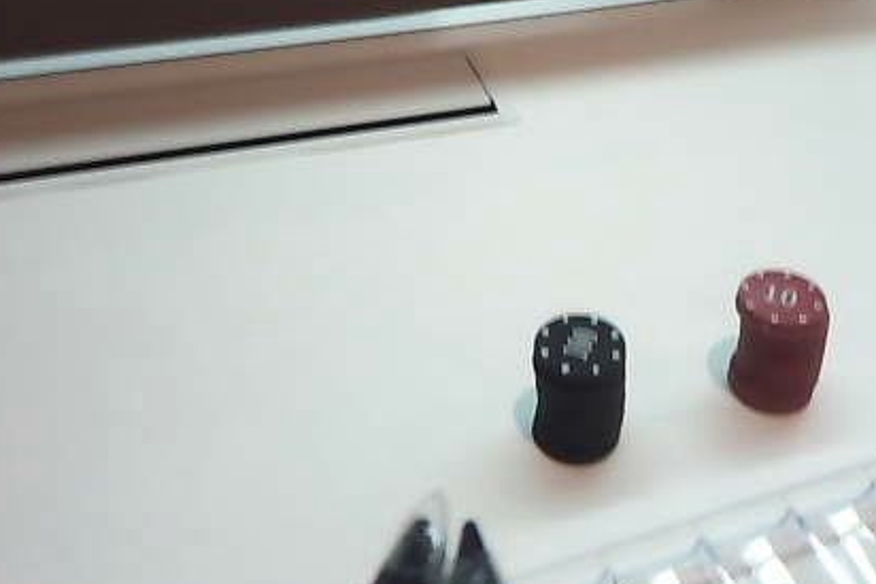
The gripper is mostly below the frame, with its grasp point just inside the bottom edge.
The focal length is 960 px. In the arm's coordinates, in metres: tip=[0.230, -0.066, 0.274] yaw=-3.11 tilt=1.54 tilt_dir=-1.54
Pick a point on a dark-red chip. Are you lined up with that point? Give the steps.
Dark-red chip: pixel (783, 308)
Where the gripper would land, going straight down: below the picture
Error right in the picture: about 0.110 m
Error up in the picture: about 0.273 m
Picture right, in the arm's axes = (cos(yaw), sin(yaw)) = (cos(-3.11), sin(-3.11)) = (-1.000, -0.032)
Picture up, in the arm's axes = (-sin(yaw), cos(yaw)) = (0.032, -1.000)
Move = error right * picture right + error up * picture up = 0.110 * (-1.000, -0.032) + 0.273 * (0.032, -1.000) = (-0.101, -0.277) m
New position = tip + move = (0.230, -0.066) + (-0.101, -0.277) = (0.129, -0.343) m
Distance to move = sqrt((-0.101)^2 + (-0.277)^2) = 0.295 m
Lined up (within 0.02 m)? 0.295 >= 0.02, so no
